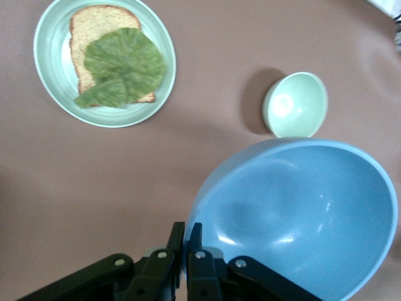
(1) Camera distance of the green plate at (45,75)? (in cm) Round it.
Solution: 34
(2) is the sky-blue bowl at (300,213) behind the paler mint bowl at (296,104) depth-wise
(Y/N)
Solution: N
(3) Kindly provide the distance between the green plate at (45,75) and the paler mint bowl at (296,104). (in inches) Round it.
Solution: 18
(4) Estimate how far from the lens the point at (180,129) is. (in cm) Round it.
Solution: 46
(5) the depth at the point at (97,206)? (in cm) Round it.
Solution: 44
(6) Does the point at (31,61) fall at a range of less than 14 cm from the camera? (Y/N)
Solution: N
